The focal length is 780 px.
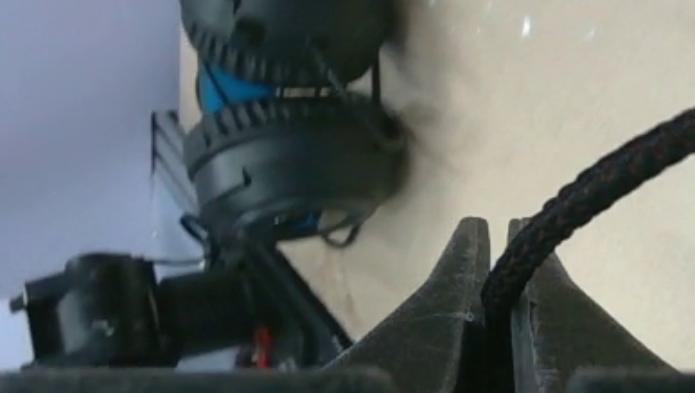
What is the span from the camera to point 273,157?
366mm

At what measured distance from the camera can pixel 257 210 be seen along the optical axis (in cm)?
37.8

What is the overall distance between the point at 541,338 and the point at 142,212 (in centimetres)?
83.5

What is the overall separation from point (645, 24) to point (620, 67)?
19 mm

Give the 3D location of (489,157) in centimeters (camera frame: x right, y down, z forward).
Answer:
(6.4, -1.8, 34.7)

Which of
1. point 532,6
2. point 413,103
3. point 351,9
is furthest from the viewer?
point 413,103

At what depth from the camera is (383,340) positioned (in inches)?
3.51

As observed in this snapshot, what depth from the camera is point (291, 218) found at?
393 mm

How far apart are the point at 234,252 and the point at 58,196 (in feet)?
0.916

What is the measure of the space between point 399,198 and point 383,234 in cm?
3.1

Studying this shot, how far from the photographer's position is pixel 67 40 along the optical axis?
0.776 meters

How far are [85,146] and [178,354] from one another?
1.048 feet

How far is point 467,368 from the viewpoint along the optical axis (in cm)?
7.9

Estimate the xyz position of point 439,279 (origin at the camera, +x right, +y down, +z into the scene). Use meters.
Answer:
(0.013, 0.011, 0.109)

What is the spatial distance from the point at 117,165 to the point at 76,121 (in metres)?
0.063

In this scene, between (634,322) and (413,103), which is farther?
(413,103)

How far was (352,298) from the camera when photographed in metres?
0.495

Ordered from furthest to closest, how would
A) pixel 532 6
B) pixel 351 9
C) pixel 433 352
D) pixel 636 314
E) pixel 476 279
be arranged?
1. pixel 351 9
2. pixel 532 6
3. pixel 636 314
4. pixel 476 279
5. pixel 433 352

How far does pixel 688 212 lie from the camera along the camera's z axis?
248 mm

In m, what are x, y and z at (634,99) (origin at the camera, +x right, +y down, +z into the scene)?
(0.102, -0.034, 0.264)

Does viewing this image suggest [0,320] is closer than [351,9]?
No

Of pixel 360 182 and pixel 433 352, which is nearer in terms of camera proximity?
pixel 433 352

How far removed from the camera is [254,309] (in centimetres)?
60.7
